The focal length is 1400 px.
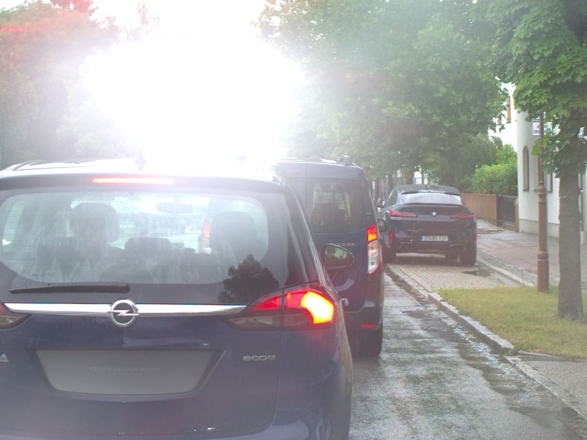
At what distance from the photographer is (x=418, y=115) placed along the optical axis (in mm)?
38492

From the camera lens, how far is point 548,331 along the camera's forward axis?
14.0 metres

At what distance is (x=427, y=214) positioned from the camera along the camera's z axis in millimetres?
27727

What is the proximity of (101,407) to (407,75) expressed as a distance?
112ft

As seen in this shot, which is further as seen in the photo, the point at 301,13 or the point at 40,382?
the point at 301,13

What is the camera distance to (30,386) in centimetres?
538

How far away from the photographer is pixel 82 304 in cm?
533

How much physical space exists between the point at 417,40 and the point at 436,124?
2.54 m

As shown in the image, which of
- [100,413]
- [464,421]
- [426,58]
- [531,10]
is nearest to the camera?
[100,413]

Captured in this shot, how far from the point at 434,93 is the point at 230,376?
116 ft

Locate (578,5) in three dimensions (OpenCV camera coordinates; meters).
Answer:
(2.83, -2.12, 13.88)

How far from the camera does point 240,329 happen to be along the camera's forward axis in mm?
5279

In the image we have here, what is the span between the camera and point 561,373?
1165cm

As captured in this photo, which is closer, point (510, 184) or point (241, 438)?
point (241, 438)

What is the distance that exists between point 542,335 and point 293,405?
341 inches

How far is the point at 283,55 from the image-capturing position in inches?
1812

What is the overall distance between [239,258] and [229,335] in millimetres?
326

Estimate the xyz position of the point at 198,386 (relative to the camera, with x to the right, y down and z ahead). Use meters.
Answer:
(-0.36, 0.63, 5.30)

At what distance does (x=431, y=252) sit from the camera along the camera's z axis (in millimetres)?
27952

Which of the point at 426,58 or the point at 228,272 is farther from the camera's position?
the point at 426,58

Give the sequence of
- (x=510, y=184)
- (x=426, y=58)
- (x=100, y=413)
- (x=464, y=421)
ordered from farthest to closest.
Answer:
(x=510, y=184)
(x=426, y=58)
(x=464, y=421)
(x=100, y=413)

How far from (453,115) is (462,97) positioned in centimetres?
67

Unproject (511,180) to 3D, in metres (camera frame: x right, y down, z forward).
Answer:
(9.06, -1.64, 58.06)
